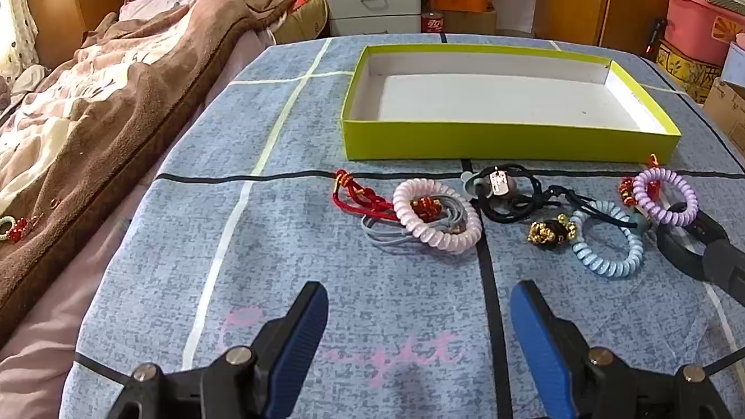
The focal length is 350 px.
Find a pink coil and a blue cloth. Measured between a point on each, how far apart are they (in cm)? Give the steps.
Pink coil: pixel (411, 189), depth: about 20.3 cm
Blue cloth: pixel (212, 258), depth: about 18.2 cm
Offset in the image plane: about 12.9 cm
Depth offset = 20.3 - 18.2 = 2.1 cm
Total distance = sqrt(offset in the image plane^2 + depth offset^2) = sqrt(12.9^2 + 2.1^2) = 13.1 cm
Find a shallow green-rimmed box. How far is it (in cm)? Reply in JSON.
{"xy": [417, 101], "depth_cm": 30.7}
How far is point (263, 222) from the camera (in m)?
0.208
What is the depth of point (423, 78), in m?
0.340
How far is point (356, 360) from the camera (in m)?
0.147
